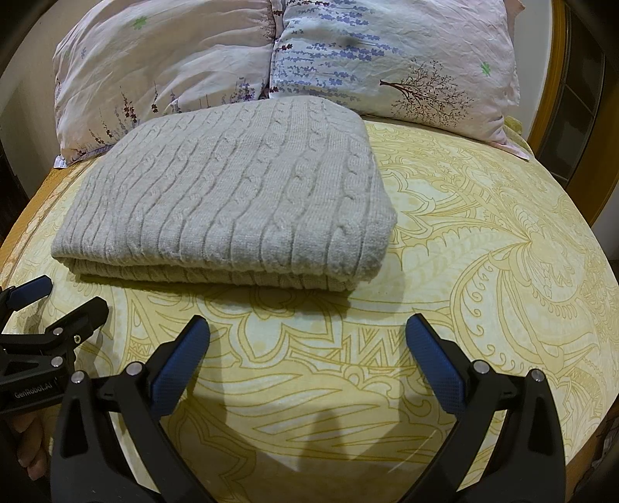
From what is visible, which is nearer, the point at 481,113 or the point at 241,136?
the point at 241,136

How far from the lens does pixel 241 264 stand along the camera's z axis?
0.096 m

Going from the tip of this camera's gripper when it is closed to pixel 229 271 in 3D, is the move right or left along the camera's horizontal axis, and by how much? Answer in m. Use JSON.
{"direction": "left", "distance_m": 0.039}

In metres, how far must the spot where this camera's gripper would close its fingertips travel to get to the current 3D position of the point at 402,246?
0.073

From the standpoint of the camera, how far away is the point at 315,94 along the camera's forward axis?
262 mm

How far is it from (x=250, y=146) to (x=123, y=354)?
144mm

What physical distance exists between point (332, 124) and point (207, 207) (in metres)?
0.108

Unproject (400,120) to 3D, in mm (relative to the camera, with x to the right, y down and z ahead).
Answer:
(133, -190, 288)

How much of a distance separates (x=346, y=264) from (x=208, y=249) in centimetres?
5.7

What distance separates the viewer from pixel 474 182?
7.94 inches

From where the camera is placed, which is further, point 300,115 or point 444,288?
point 300,115

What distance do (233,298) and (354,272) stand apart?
0.064 m

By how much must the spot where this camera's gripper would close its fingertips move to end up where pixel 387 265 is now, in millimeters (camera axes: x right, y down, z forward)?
(45, -28, 5)

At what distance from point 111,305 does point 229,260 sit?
99 mm

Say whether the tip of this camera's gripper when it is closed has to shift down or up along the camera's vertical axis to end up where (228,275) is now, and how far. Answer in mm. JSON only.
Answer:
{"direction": "up", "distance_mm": 25}

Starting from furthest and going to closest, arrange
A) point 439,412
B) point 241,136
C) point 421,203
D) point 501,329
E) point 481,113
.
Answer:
point 481,113 → point 421,203 → point 241,136 → point 501,329 → point 439,412

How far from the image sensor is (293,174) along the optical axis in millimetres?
115

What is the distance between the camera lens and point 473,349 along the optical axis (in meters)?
0.098

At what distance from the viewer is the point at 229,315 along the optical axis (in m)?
0.112

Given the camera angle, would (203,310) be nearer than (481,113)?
Yes

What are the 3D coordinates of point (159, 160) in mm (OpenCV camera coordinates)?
(-102, -62, 131)

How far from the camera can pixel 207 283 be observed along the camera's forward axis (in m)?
0.123

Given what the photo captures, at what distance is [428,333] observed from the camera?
0.085 meters

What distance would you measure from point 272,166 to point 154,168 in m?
0.083

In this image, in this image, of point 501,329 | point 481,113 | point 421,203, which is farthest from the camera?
point 481,113

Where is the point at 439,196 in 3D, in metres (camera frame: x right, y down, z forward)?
(0.114, -0.048, 0.181)

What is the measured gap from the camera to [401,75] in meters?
0.228
